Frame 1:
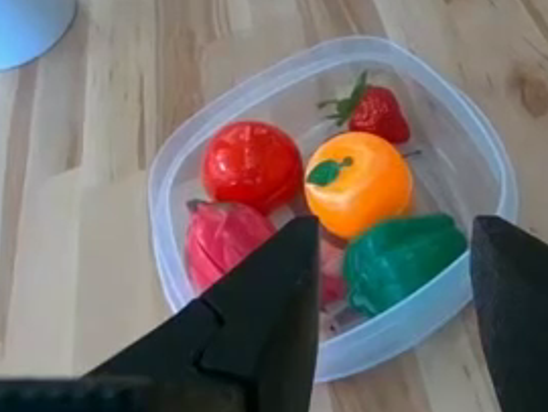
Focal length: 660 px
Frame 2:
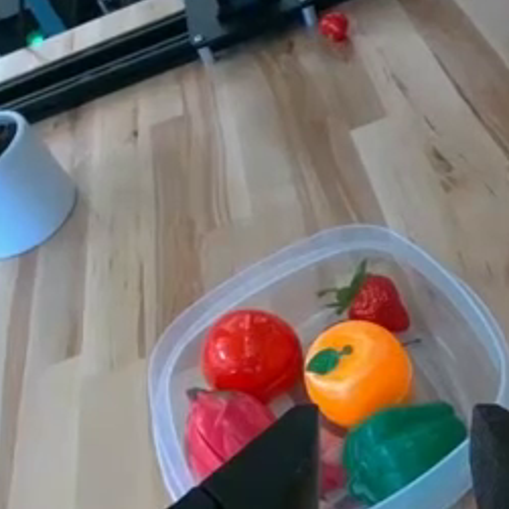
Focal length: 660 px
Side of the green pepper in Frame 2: right.
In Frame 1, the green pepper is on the right.
